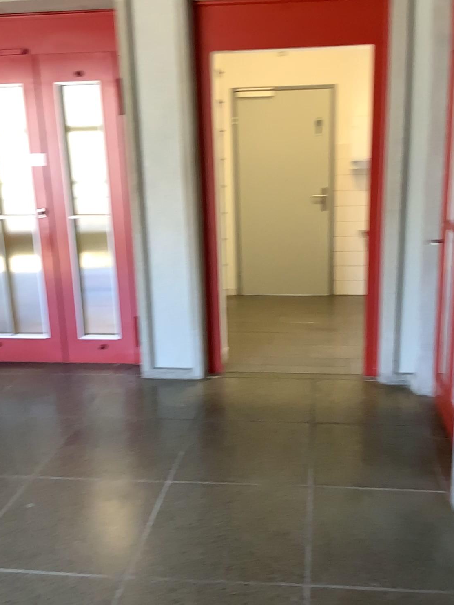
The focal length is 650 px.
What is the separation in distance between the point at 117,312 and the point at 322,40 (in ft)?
7.36

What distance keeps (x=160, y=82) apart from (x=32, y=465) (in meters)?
2.31

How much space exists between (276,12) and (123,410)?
255 centimetres

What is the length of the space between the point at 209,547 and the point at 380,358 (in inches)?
81.7

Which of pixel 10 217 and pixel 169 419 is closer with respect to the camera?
pixel 169 419

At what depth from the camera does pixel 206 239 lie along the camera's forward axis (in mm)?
4220

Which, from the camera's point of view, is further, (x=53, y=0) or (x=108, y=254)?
(x=108, y=254)

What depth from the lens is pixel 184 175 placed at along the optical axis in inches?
160

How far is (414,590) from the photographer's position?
89.5 inches

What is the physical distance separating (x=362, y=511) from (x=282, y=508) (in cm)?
34

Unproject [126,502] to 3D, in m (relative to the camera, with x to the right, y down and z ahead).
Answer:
(-0.45, 0.89, 2.92)

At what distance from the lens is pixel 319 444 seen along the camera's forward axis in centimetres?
340

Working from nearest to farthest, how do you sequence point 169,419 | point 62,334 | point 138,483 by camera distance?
1. point 138,483
2. point 169,419
3. point 62,334

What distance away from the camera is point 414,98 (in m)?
3.79

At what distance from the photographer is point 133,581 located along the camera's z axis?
7.86 feet

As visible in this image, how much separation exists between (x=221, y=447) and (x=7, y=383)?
179 cm

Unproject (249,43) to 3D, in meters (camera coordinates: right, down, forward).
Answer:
(0.13, -1.56, 3.90)

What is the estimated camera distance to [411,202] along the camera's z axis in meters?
3.94

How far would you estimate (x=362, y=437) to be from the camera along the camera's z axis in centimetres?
345

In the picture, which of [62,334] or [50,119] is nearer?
[50,119]

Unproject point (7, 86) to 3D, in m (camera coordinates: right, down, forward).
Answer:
(-1.45, -1.43, 4.35)

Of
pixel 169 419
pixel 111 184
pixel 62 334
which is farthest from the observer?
pixel 62 334

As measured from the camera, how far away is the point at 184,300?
4271 millimetres
